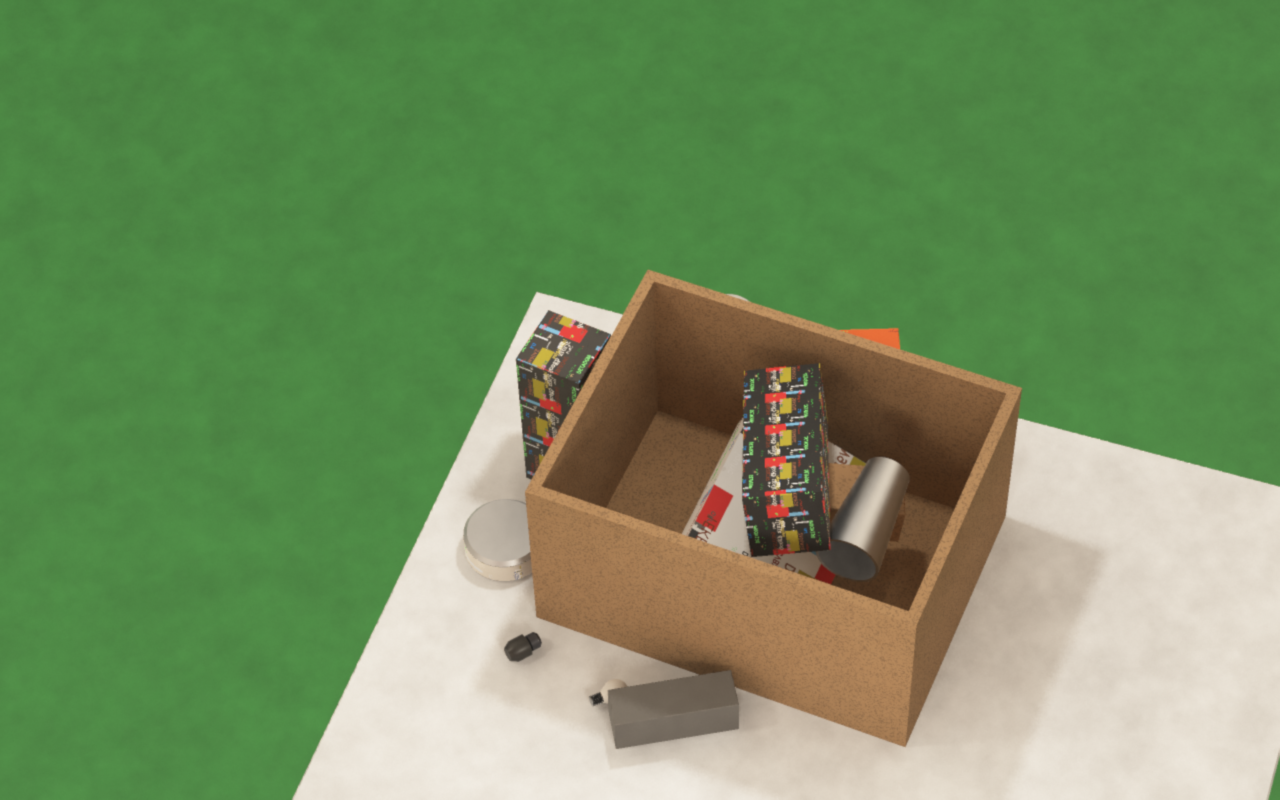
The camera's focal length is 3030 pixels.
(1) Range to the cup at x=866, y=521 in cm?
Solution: From the viewpoint of this photo, the cup at x=866, y=521 is 294 centimeters away.
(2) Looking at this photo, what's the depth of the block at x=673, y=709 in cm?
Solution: Looking through the camera, the block at x=673, y=709 is about 296 centimeters away.
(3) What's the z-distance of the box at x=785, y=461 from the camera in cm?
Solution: The estimated depth of the box at x=785, y=461 from the camera is 291 centimeters.
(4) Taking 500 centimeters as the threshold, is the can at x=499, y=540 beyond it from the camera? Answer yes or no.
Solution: no
